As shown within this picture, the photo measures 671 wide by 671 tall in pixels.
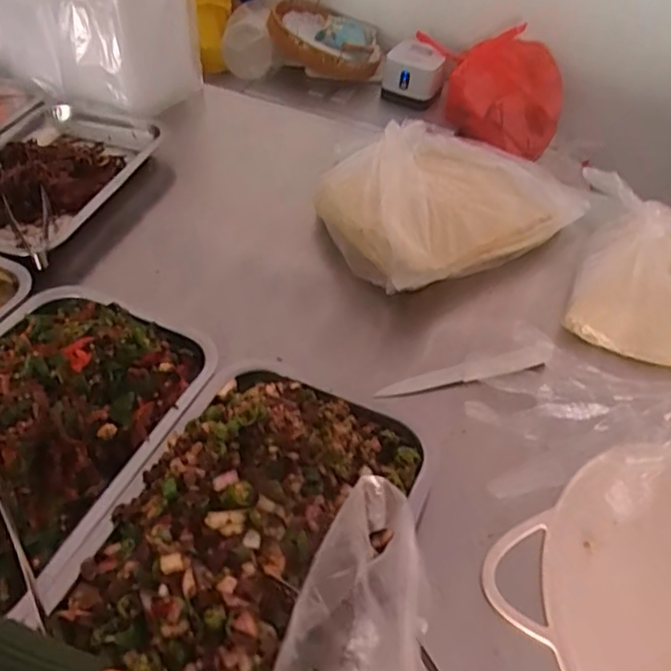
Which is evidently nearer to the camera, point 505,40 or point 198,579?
point 198,579

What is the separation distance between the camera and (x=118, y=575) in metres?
0.414

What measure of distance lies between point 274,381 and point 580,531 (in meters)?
0.285

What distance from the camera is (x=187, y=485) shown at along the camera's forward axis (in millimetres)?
429

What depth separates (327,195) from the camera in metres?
0.773

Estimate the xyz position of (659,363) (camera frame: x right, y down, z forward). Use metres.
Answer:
(0.326, 0.028, 0.616)

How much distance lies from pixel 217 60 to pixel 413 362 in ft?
3.417

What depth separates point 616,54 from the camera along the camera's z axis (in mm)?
1782

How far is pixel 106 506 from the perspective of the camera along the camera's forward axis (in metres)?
0.456

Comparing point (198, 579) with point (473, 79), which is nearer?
point (198, 579)

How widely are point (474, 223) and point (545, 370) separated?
187 millimetres

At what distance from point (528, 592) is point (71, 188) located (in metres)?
0.654

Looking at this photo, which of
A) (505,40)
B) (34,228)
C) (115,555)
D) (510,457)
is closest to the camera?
(115,555)

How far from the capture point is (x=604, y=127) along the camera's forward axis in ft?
6.240

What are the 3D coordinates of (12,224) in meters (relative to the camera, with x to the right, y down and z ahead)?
(-0.371, -0.128, 0.703)

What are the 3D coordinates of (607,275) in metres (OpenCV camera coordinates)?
(0.301, -0.066, 0.674)

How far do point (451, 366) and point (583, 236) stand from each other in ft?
0.946

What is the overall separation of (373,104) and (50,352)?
109.4 centimetres

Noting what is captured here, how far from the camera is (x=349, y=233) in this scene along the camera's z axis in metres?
0.702

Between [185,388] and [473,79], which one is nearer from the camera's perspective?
[185,388]

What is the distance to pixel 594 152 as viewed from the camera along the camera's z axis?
1.350 m

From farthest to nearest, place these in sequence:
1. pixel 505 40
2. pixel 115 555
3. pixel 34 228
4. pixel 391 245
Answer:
1. pixel 505 40
2. pixel 34 228
3. pixel 391 245
4. pixel 115 555

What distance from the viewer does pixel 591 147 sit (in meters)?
1.347
